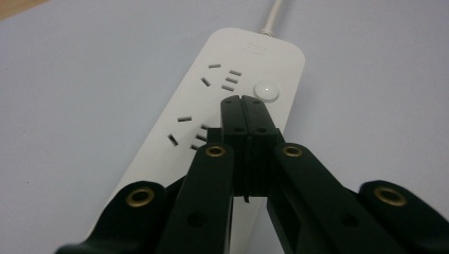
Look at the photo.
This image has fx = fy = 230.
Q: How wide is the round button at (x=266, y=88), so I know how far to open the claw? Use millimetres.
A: 15 millimetres
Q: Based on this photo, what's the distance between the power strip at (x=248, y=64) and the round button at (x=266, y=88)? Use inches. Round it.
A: 1 inch
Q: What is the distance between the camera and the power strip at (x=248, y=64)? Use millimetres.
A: 153 millimetres
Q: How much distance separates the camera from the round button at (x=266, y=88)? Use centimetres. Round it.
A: 14 centimetres
